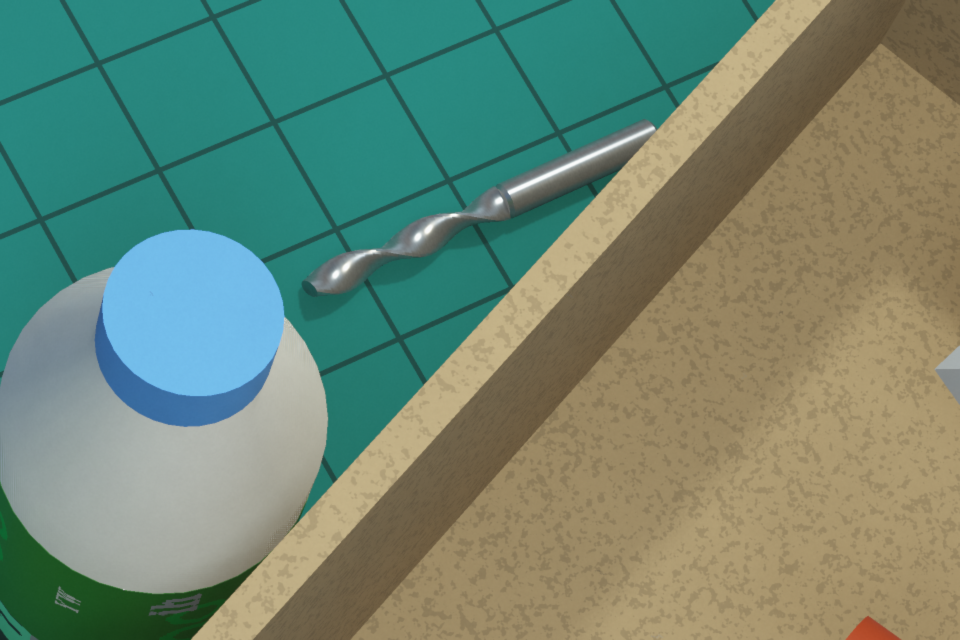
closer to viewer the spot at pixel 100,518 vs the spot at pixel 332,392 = The spot at pixel 100,518.
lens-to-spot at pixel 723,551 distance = 29.9 inches.
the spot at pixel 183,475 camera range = 24.6 inches.
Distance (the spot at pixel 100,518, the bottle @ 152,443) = 0.8 inches.
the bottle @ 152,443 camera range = 24.4 inches.
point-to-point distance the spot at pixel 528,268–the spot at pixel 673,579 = 2.9 inches.
